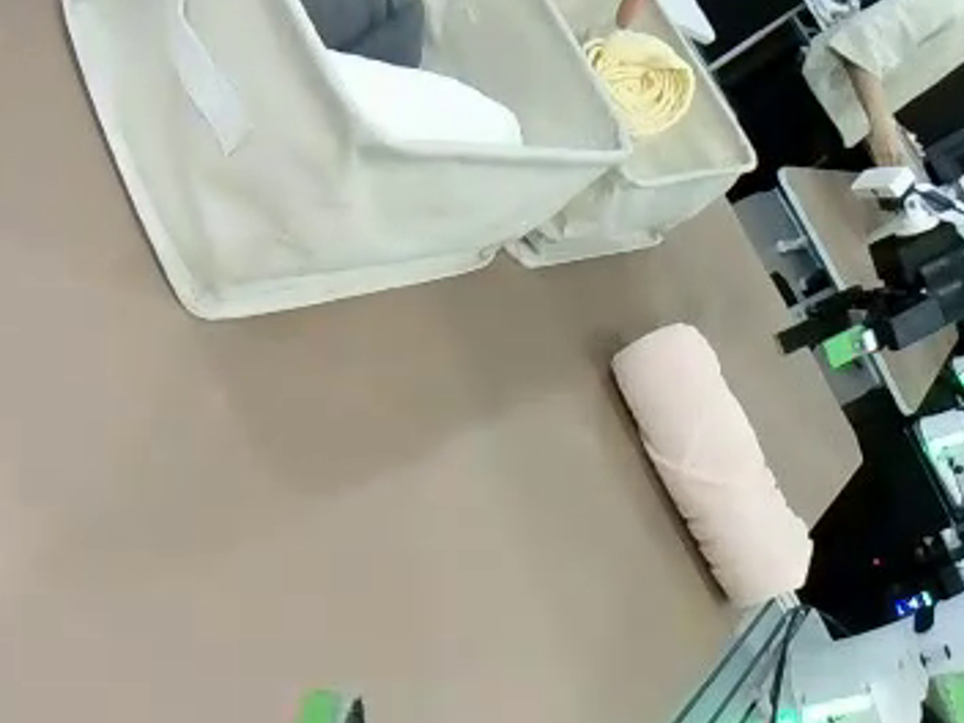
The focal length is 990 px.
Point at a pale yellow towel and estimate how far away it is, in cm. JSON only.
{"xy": [639, 83], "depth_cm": 65.2}
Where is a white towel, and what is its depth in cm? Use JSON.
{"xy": [431, 105], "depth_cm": 54.8}
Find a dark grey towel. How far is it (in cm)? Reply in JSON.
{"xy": [360, 9], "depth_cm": 54.0}
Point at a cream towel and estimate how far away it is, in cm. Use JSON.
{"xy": [707, 461], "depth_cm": 71.2}
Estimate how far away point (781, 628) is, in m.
1.142
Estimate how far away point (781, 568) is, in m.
0.712
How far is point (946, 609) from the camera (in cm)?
102.6
